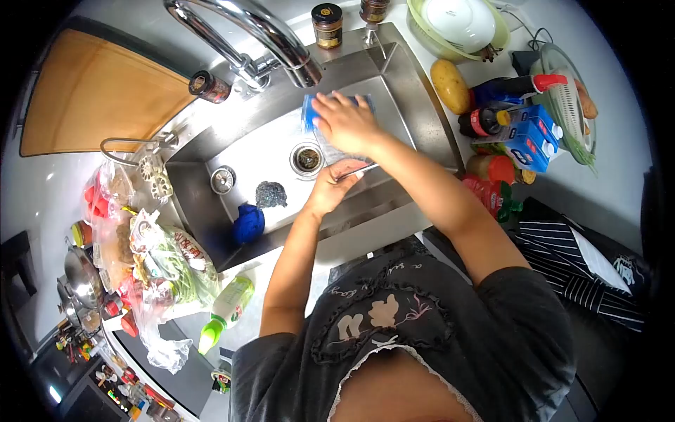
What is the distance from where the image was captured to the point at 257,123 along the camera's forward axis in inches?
21.54

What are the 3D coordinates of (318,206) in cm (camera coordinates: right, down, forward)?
(-1.7, -2.5, 37.4)

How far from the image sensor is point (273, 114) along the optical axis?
1.833ft

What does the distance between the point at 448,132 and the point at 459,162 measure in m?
0.077

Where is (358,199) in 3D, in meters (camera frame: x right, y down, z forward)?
(0.087, -0.062, 0.610)

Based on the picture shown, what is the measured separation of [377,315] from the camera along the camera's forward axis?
0.275m

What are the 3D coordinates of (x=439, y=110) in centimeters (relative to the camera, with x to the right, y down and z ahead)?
(26.2, -26.3, 41.3)

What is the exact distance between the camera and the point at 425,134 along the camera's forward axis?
52.2cm

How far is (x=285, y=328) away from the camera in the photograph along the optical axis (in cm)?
31.0

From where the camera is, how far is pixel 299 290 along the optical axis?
35.2cm

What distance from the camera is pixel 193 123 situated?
440 mm

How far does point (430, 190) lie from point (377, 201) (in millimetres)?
300

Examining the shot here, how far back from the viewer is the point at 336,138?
316 mm

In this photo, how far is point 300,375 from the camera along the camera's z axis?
187 mm

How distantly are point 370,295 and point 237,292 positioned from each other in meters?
0.331
